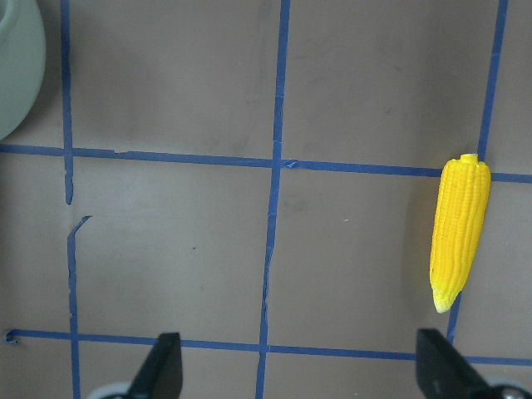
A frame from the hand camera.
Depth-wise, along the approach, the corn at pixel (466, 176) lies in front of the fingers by 26 centimetres.
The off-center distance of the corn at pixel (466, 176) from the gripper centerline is 20 centimetres right.
